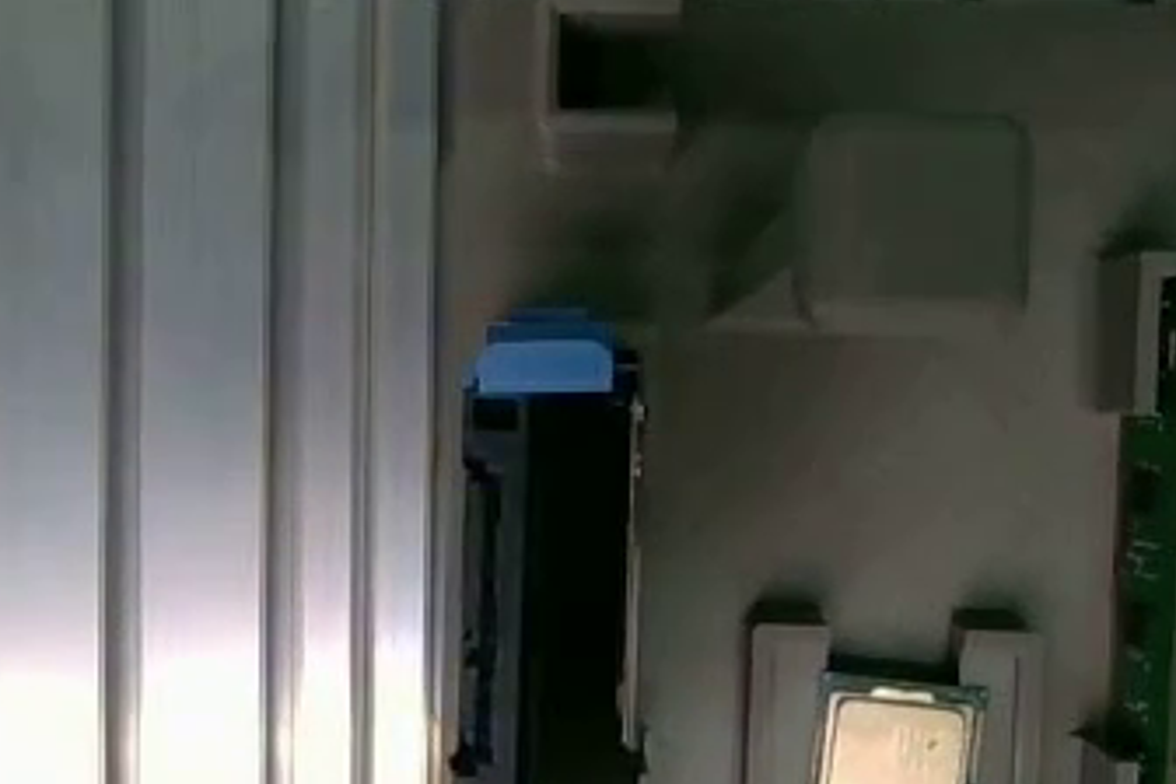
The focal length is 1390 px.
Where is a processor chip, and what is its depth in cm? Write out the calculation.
Position in the image: (897, 740)
Edge pixels: (822, 753), (968, 769)
Span in pixels = sqrt((968 - 822)^2 + (769 - 753)^2) = 147 px
Actual span: about 3.4 cm
Distance = focal length * actual span / span in pixels = 1390 * 3.4 / 147 = 32.1 cm
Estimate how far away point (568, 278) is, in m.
0.322
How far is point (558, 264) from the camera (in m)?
0.322
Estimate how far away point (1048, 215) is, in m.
0.317
